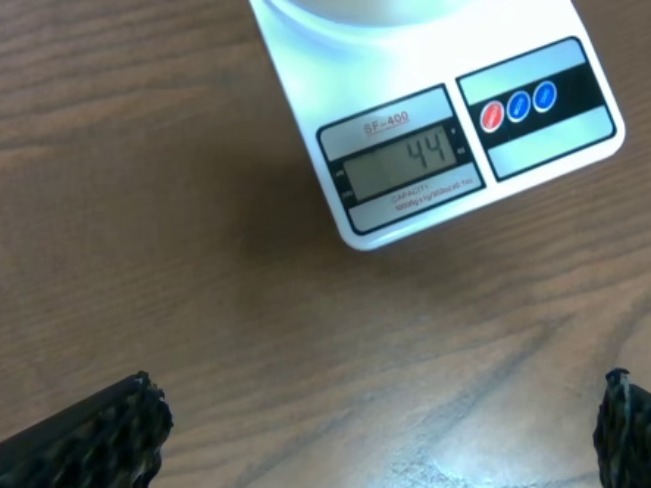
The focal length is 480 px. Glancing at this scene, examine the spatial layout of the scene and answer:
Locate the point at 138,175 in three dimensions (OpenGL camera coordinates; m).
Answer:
(-0.091, 0.034, -0.248)

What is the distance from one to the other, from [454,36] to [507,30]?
2.8 cm

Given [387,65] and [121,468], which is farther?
[387,65]

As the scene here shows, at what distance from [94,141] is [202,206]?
65mm

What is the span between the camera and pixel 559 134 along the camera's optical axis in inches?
8.80

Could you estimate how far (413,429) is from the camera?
0.217 metres

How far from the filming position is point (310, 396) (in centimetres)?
22.4

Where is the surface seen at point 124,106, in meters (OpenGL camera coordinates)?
(-0.101, 0.070, -0.256)

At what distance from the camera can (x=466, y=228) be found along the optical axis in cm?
23.2

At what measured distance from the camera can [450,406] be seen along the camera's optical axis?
21.8cm

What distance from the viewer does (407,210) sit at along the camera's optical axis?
222mm

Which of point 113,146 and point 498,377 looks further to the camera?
point 113,146

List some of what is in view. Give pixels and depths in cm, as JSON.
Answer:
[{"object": "scale", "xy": [443, 138], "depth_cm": 22.4}]

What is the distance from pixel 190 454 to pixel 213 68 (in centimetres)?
19.0

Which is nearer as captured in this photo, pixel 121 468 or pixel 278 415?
pixel 121 468

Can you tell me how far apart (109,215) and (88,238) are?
0.015 meters

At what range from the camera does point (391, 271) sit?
23.0 cm

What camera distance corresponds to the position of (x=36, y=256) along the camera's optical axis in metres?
0.245
